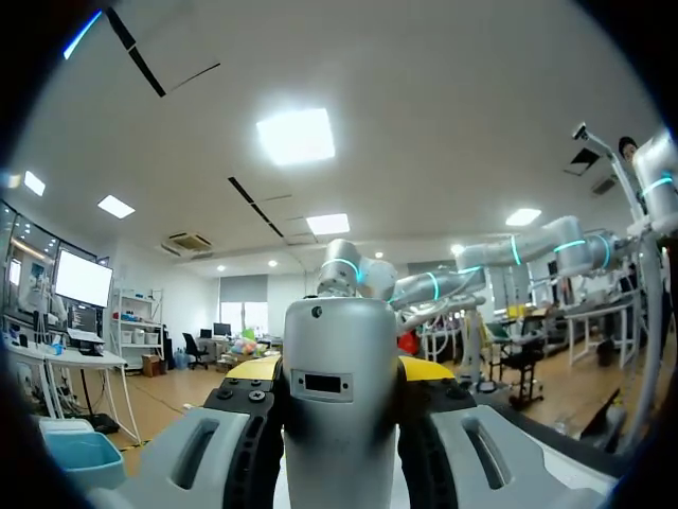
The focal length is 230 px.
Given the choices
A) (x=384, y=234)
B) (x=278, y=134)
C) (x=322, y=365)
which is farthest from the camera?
(x=384, y=234)

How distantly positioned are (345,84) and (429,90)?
26.05 inches

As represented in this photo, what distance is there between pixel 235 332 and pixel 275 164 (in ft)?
14.615

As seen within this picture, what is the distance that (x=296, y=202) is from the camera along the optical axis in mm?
2793

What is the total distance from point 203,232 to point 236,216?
0.878 meters

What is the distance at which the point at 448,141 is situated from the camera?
182.8cm

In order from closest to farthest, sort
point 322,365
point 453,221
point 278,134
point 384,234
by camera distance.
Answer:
point 322,365 → point 278,134 → point 453,221 → point 384,234

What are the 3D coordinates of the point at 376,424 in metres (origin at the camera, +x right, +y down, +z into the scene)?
(0.013, 0.066, 0.073)

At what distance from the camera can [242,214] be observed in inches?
115.37

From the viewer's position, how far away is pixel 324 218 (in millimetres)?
3290

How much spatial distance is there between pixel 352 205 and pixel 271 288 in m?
3.261

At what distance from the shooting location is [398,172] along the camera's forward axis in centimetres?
234.5

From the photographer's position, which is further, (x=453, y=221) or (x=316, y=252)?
(x=316, y=252)

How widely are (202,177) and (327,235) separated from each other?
7.674 feet

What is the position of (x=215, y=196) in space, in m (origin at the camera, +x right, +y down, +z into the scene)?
(-1.605, -0.822, 2.383)

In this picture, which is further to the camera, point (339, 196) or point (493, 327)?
point (339, 196)

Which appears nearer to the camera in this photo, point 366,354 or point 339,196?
point 366,354

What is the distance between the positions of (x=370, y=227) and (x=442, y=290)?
311.9cm

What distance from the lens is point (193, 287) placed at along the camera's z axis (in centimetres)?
475.0

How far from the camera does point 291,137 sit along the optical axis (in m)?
1.667

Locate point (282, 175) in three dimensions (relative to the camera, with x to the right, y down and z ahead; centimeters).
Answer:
(-67.3, -94.7, 224.6)

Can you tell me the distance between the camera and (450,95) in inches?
51.18

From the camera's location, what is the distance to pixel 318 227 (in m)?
3.529
